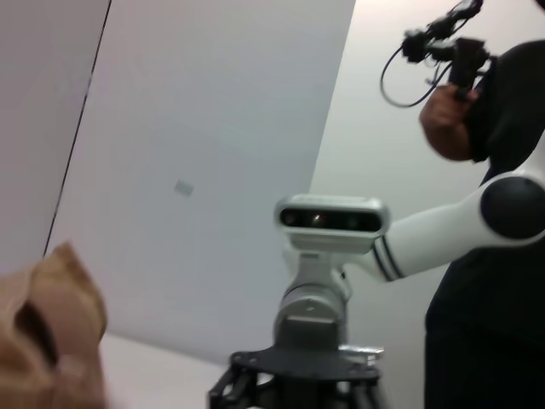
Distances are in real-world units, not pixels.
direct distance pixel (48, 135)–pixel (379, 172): 124 cm.
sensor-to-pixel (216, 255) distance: 78 cm.
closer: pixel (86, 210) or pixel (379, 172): Pixel (86, 210).
